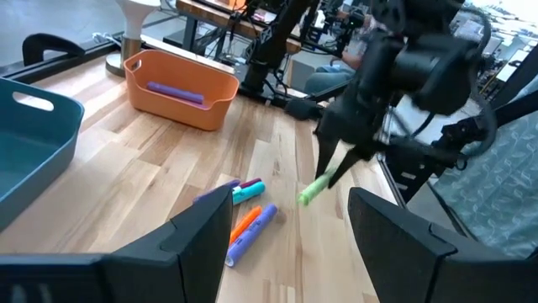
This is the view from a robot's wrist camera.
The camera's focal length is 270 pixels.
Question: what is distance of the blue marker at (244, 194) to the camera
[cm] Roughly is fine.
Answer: 41 cm, roughly.

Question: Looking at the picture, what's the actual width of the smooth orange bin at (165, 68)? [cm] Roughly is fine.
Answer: 19 cm wide.

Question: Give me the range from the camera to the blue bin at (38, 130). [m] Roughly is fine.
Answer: Looks like 0.36 m.

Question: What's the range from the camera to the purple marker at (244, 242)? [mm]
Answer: It's 345 mm away.

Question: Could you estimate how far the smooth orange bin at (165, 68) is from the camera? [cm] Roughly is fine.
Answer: That's 59 cm.

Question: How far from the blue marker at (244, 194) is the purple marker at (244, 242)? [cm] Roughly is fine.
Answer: Just about 9 cm.

